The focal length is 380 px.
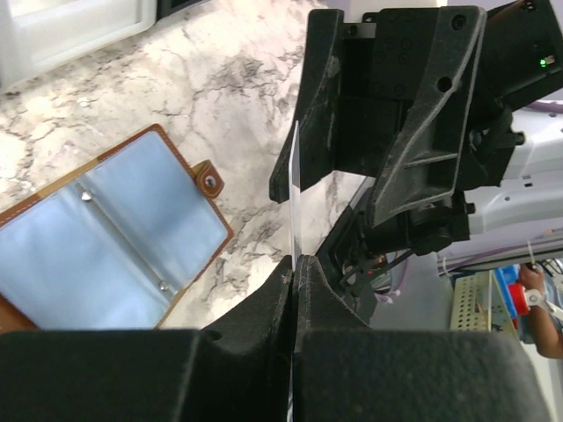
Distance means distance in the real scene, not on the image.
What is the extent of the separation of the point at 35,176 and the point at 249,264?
17.0cm

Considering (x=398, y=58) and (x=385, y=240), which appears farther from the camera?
(x=385, y=240)

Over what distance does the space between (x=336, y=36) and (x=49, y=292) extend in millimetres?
206

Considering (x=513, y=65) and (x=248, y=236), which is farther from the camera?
(x=248, y=236)

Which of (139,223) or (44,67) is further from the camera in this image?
(139,223)

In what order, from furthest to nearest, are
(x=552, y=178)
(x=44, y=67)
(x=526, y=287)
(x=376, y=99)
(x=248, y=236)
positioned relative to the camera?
(x=526, y=287), (x=552, y=178), (x=248, y=236), (x=376, y=99), (x=44, y=67)

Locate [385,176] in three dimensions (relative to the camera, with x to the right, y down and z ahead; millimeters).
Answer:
(48, -16, 171)

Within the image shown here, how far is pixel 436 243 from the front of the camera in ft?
1.423

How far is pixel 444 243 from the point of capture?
16.97 inches

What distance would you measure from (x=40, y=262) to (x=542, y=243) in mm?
797

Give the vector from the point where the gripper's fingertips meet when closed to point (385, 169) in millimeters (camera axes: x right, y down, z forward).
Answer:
(42, -40, 24)

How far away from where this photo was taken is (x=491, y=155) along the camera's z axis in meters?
0.310

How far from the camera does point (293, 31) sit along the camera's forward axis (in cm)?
51.8

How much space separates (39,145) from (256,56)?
0.265 meters

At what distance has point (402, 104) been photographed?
0.737 ft

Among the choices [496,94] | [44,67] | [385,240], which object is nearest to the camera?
[44,67]

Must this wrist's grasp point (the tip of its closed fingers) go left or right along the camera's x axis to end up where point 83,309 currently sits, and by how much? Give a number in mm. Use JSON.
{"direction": "left", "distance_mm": 110}

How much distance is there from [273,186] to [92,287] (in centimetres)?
11.4

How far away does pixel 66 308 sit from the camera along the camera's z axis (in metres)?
0.202

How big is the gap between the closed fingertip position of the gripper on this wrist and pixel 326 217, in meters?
0.317

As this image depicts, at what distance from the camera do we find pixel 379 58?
0.224 metres

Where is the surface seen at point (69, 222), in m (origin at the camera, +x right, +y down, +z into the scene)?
(-0.113, 0.006, 0.215)

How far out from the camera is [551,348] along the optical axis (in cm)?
134.1

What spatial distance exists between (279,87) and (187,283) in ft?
0.893

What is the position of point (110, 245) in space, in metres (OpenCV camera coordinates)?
(-0.099, 0.020, 0.231)

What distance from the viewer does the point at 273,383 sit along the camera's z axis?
6.4 centimetres

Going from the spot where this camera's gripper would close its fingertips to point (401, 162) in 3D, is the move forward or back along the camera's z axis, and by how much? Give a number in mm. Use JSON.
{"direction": "forward", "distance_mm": 27}
